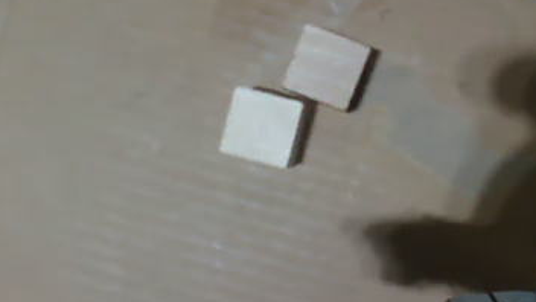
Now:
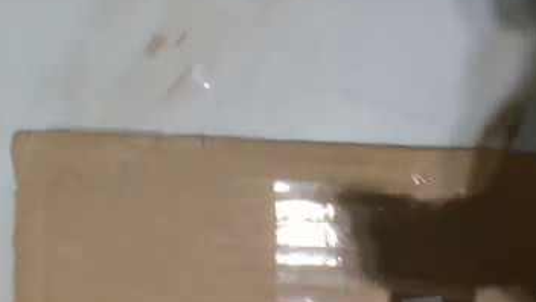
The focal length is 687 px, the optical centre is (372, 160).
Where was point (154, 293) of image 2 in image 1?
[114, 16]
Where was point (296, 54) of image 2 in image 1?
out of view
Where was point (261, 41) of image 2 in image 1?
out of view
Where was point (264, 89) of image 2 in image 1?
out of view
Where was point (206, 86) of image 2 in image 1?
out of view
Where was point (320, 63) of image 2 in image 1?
out of view
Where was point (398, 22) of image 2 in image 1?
out of view
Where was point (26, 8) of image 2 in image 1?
out of view
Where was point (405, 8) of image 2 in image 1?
out of view
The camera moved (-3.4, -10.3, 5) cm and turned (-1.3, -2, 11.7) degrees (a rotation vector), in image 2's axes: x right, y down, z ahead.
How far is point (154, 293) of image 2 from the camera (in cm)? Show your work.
Match in image 1: (114, 16)
Lens distortion: small
Without the rotation = (114, 16) rotated by (1.3, 2, -11.7) degrees = (115, 54)
Shift in y = 54 - 293 = -239 px
Pixels from centre = 54 - 160 = -106 px
Depth = (focal length * move down - pixels from centre * move ahead) / shift = (687 * (-10.3) - (-106) * 5) / (-239) = (-7076.1 - (-530)) / (-239) = -6546.1 / (-239) = 27.4 cm
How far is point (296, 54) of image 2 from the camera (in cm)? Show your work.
Match in image 1: out of view, so can't triangulate
Depth ~ 27.4 cm
